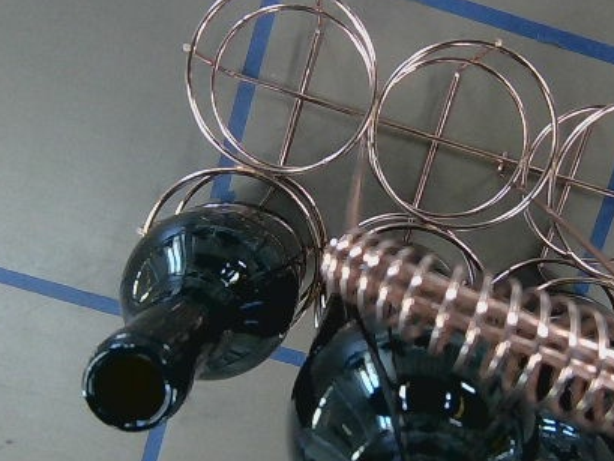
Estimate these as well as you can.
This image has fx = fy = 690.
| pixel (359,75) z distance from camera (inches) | 17 |
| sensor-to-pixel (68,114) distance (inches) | 17 |
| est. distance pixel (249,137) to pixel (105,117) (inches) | 3 |
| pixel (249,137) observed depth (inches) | 17 |
